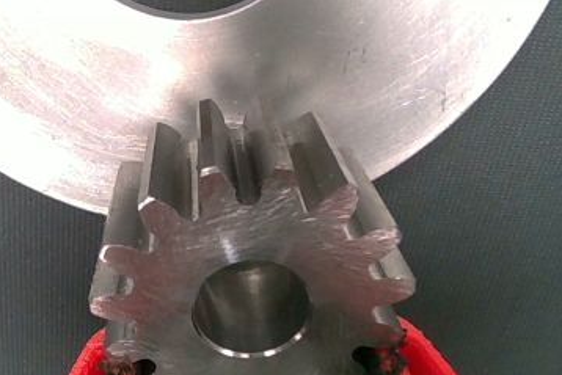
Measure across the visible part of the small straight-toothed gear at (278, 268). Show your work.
Real size ≈ 3.8 cm
Opposite edges: (104, 244), (413, 287)
Size in pixels = √((413 − 104)² + (287 − 244)²) = 312 px
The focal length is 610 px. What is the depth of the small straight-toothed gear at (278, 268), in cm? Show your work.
Distance = focal length × real size / size in pixels = 610 × 3.8 / 312 = 7.4 cm
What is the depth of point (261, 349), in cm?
7.9
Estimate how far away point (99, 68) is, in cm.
11.4
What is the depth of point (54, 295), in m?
0.144
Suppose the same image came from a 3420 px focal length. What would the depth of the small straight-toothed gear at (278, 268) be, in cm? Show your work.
Distance = focal length × real size / size in pixels = 3420 × 3.8 / 312 = 41.7 cm
